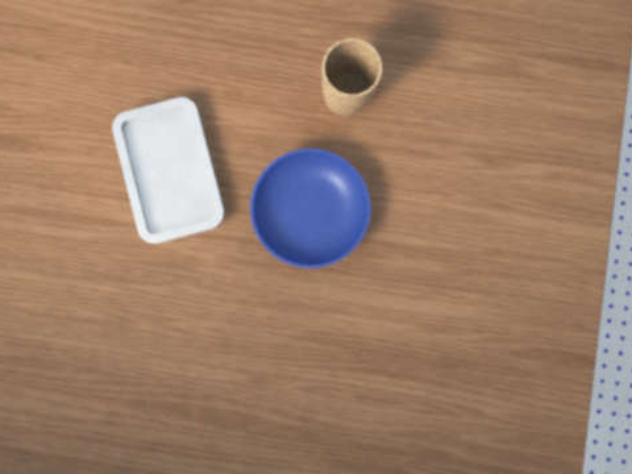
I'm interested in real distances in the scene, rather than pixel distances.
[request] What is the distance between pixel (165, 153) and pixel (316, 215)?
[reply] 0.158 m
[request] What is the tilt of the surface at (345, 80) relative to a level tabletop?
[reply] 0°
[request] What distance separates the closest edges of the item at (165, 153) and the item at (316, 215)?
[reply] 0.027 m
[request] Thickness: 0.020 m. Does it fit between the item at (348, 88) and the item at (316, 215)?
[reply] yep
